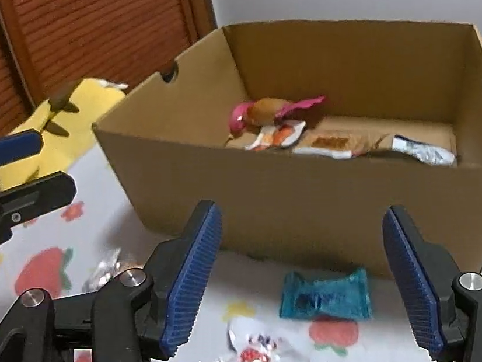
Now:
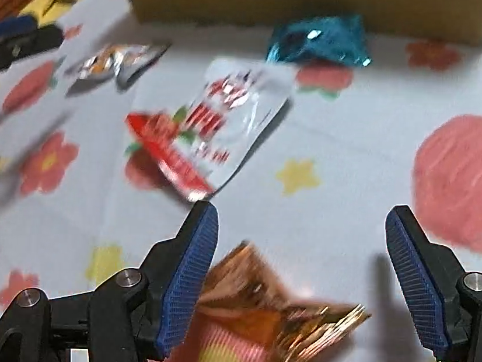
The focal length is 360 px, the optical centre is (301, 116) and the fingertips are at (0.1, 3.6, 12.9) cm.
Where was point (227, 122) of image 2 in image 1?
out of view
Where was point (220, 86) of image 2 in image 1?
[248, 357]
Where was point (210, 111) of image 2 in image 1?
out of view
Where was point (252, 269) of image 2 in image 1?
out of view
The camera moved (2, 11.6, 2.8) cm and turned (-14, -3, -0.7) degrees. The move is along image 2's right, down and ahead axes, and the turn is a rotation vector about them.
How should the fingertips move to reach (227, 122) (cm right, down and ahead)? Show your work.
Same point in image 1: out of view, so can't triangulate
Estimated depth ≈ 18.6 cm
Right of the camera = (x - centre x) * depth / focal length = (227 - 301) * 18.6 / 360 = -3.8 cm
Down from the camera = (y - centre y) * depth / focal length = (122 - 116) * 18.6 / 360 = 0.3 cm
From the fingertips = (right, down, depth) - fingertips = (-3.8, 0.3, 18.6) - (0.1, 3.6, 12.9) = (-3.9, -3.3, 5.7) cm
Between the fingers? no
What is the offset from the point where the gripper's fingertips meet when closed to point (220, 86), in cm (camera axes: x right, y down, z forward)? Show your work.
Same point in image 1: (248, 357)
Lens distortion: too large to triangulate
Estimated depth ≈ 19.3 cm
Right of the camera = (x - centre x) * depth / focal length = (220 - 301) * 19.3 / 360 = -4.3 cm
Down from the camera = (y - centre y) * depth / focal length = (86 - 116) * 19.3 / 360 = -1.6 cm
From the fingertips = (right, down, depth) - fingertips = (-4.3, -1.6, 19.3) - (0.1, 3.6, 12.9) = (-4.4, -5.2, 6.4) cm
Between the fingers? no
